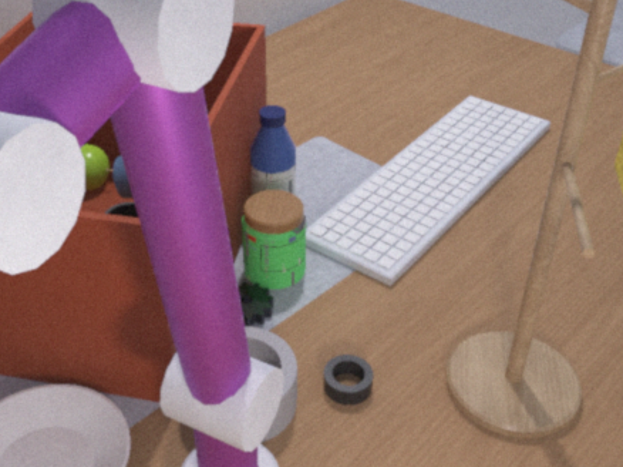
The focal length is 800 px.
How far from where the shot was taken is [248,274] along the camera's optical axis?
0.904m

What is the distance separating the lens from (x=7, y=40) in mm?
915

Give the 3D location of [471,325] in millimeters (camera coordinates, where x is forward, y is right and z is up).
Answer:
(869, 170, -97)

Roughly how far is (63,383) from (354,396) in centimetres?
28.8

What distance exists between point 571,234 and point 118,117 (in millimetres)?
731

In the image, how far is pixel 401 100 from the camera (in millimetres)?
1253

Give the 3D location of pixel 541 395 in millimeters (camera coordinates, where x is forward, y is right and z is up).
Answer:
(778, 217, -152)

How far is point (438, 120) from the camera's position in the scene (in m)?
1.206

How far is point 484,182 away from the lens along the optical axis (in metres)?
1.053

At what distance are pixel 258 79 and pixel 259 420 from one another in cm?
47.4

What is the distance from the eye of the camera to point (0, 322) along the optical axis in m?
0.747

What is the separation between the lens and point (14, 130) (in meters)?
0.306

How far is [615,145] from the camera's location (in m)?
1.155

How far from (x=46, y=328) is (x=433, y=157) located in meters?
0.580

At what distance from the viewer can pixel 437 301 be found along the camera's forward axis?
0.897m

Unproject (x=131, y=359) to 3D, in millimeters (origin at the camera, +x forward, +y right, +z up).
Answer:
(744, -169, -118)
